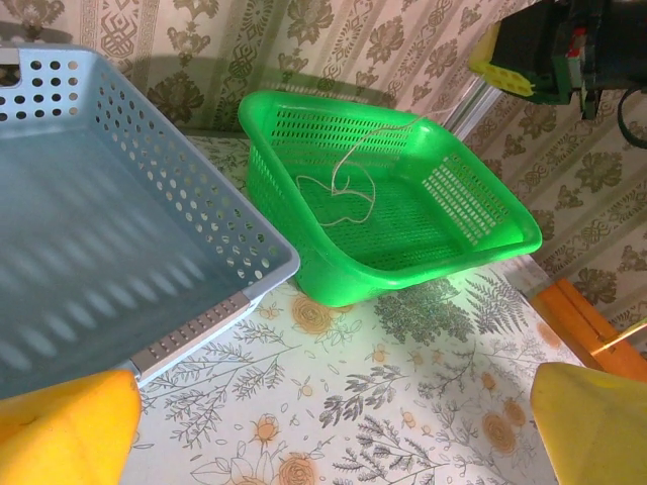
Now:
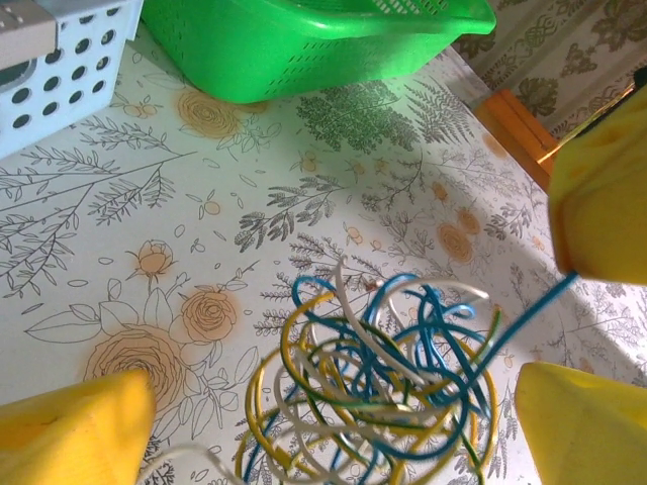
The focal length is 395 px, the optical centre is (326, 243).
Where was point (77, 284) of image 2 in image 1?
[221, 443]
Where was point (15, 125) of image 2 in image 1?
hidden
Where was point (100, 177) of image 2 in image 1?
[241, 364]
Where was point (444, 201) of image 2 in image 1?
[491, 391]
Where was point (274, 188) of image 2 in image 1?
[351, 375]
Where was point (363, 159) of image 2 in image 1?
[423, 350]
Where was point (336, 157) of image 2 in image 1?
[401, 348]
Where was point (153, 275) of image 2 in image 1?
[264, 441]
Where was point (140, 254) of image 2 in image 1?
[258, 423]
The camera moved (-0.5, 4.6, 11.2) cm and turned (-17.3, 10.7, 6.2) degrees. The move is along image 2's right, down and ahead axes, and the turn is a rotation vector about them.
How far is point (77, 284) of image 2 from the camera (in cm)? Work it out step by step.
Match in image 1: (221, 443)
Lens distortion: small
Corrected for the turn = (221, 443) rotated by (17.3, -10.7, -6.2) degrees = (168, 330)
Shift in x = 168 - 77 = 91 px
Pixels from centre = 168 - 326 = -158 px
Depth = (focal length * move right - pixels from centre * move ahead) / shift = (395 * (-0.5) - (-158) * 11.2) / 91 = (-197.5 - (-1769.6)) / 91 = 1572.1 / 91 = 17.3 cm
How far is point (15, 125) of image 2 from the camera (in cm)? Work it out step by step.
Match in image 1: hidden, so can't triangulate
Depth ~ 17.1 cm
